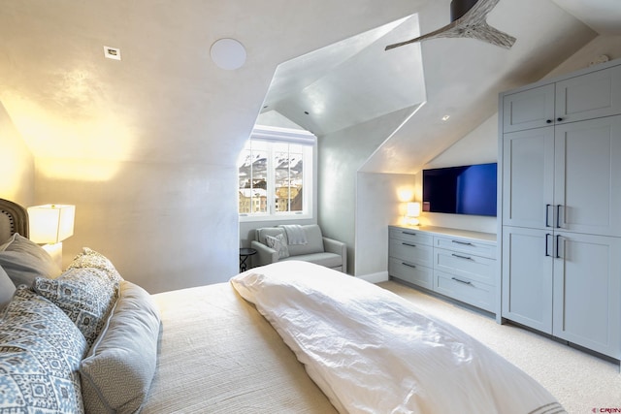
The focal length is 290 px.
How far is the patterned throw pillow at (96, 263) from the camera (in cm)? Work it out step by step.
Opposite edges: (69, 264), (123, 279)
Physical size: about 30.7 cm
Size in the image = sqrt((123 - 69)^2 + (279 - 264)^2) = 56 px
Distance = focal length * physical size / size in the image = 290 * 30.7 / 56 = 159.0 cm
